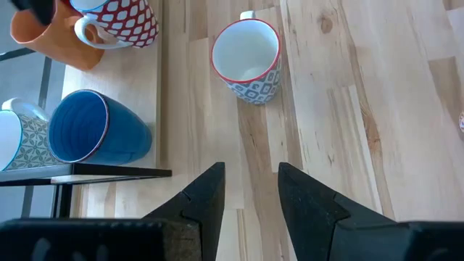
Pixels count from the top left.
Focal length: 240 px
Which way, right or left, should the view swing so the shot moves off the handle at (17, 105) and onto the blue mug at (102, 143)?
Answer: Right
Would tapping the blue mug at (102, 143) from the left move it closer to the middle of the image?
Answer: Yes
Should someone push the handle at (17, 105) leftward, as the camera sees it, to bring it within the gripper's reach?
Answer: No
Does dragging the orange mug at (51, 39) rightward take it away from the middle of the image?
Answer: No
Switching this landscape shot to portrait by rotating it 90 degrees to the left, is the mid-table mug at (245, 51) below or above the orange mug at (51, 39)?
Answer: Above
